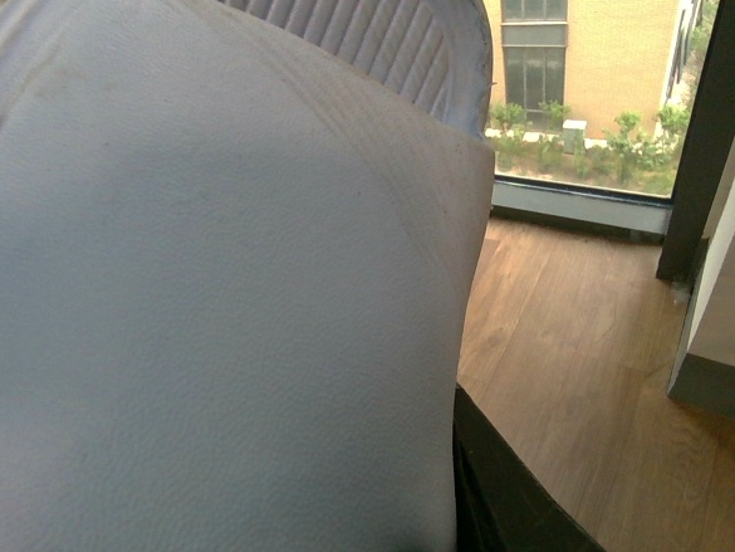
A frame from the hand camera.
Operator: Please report the distance between the lens and the point at 259,474. Use centimeters. No need to be exact. Write numbers in words.
Robot: six centimetres
Operator: Which is at a greater distance from the camera, the point at 223,62 or the point at 594,243?
Robot: the point at 594,243
Operator: Could you tell me how far apart the point at 266,400 and the point at 223,62 really are, in centimeters? No need to be exact. Write numbers in words.
Robot: four centimetres
Operator: How far away does the point at 266,400 sit from the point where this was shot, in centimeters? No need to be exact. Write numbers in words.
Robot: six centimetres
Operator: Please compare the point at 571,433 and the point at 280,449 and say which is nearer to the camera.
Robot: the point at 280,449
